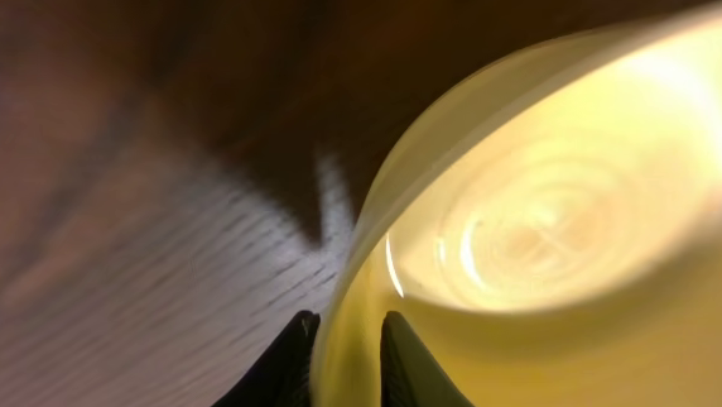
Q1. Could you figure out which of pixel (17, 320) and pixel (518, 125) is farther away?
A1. Pixel (17, 320)

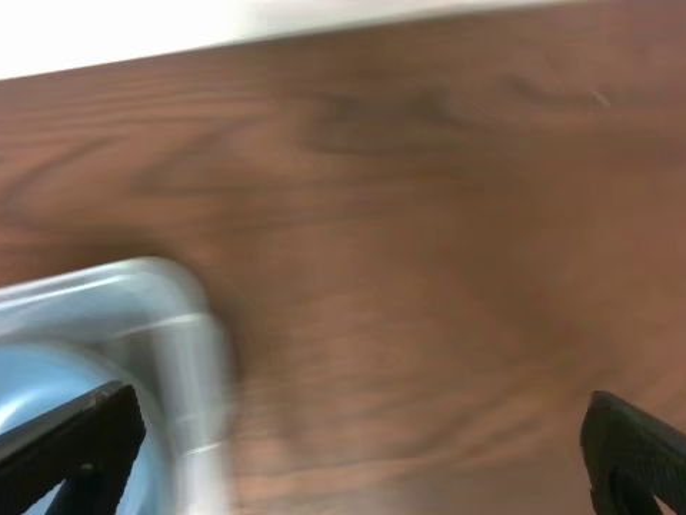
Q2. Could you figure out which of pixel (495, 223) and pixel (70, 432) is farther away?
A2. Pixel (495, 223)

